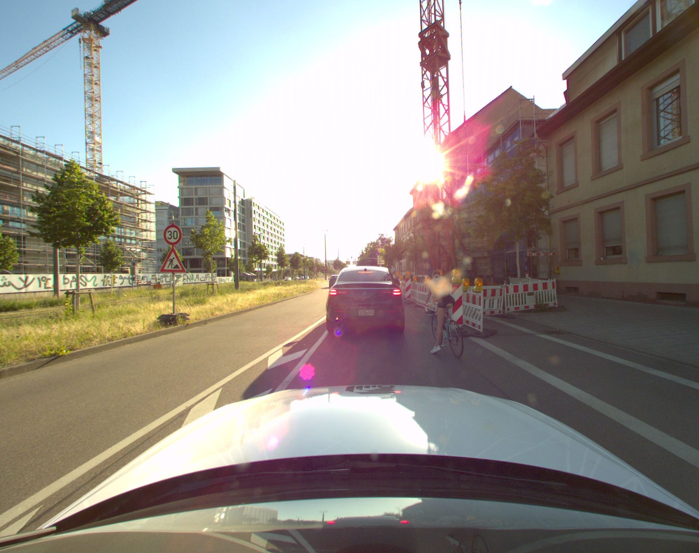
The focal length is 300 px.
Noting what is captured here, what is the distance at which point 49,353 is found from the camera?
575 cm

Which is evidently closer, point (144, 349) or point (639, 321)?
point (144, 349)

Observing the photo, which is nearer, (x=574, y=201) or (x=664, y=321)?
(x=664, y=321)

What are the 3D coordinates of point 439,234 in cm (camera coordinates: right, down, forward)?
(476, -218, 1541)

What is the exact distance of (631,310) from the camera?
895 centimetres

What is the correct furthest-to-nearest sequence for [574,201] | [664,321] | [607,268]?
1. [574,201]
2. [607,268]
3. [664,321]

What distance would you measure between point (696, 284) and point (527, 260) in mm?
6176

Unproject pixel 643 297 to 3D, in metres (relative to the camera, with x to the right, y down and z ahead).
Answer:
(10.48, 0.73, 10.12)

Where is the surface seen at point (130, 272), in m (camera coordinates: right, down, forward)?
(-37.93, -0.79, 55.03)

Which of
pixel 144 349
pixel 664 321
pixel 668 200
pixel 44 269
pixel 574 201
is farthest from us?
pixel 44 269

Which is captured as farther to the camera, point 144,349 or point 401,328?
point 401,328

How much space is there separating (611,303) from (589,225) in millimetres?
3909

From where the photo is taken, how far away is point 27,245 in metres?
44.5

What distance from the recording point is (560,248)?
47.3 feet

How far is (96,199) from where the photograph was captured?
1140 cm

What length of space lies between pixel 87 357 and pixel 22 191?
181 feet

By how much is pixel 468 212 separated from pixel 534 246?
15.8ft

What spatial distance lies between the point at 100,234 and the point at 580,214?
1960cm

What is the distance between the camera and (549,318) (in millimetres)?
9017

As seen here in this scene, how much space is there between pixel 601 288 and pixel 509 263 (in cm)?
465

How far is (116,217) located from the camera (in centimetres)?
1208

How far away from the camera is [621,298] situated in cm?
1101

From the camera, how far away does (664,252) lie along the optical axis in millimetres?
9507
